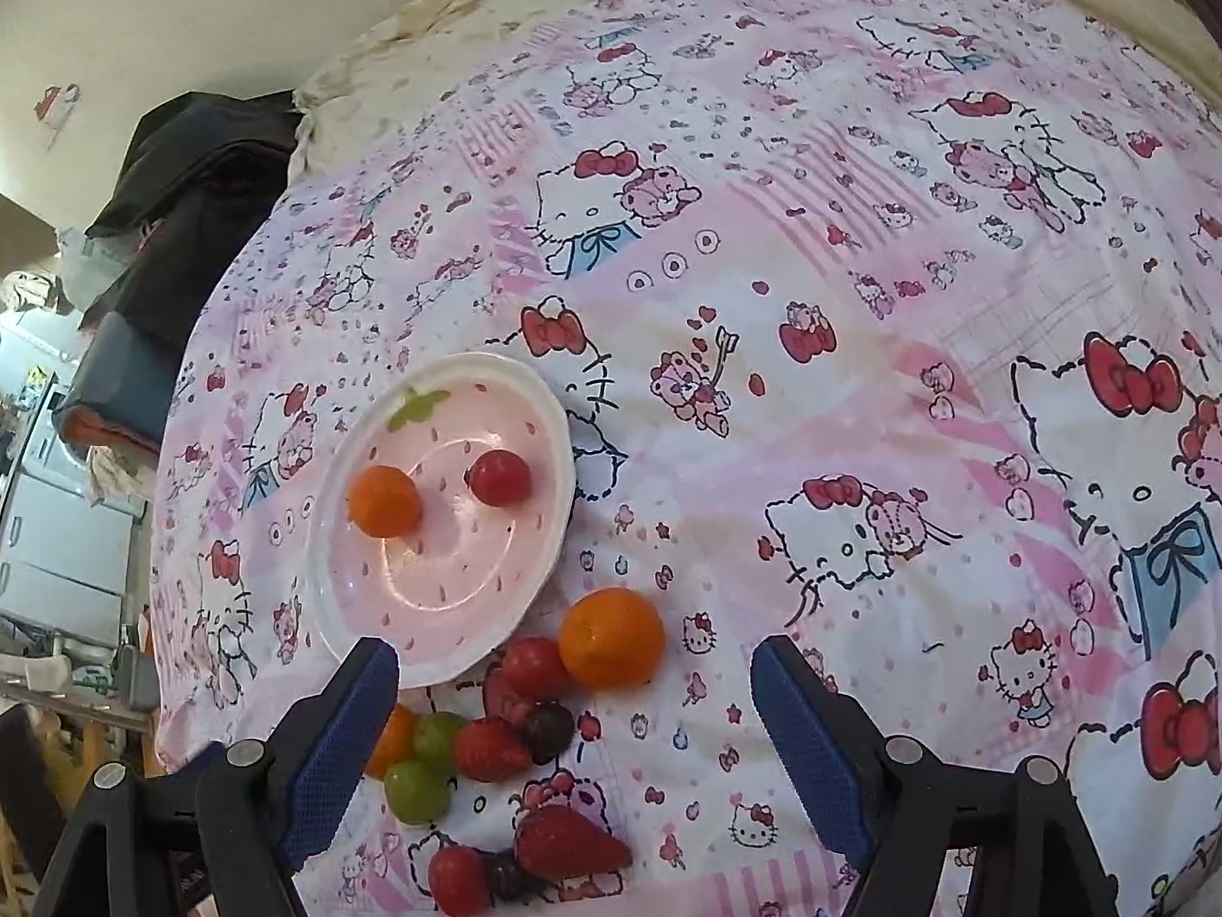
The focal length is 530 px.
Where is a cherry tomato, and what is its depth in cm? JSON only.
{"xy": [501, 479], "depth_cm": 27.2}
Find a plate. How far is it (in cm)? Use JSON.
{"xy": [444, 592], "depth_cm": 29.3}
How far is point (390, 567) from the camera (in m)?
0.318
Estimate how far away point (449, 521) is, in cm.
30.9
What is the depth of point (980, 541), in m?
0.150
